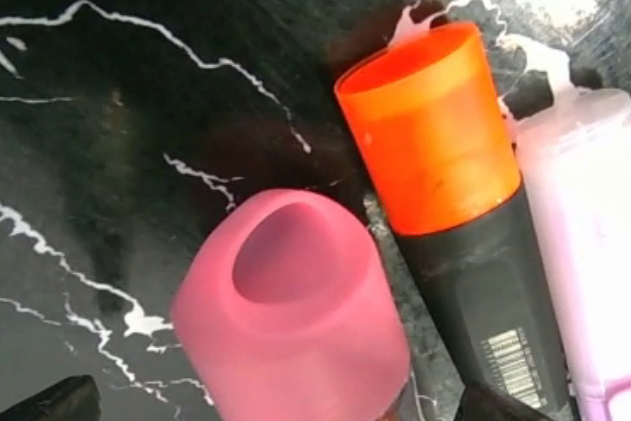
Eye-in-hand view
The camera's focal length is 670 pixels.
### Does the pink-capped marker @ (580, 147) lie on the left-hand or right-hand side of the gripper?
right

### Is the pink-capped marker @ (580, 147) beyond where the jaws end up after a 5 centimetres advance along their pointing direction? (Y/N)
N.

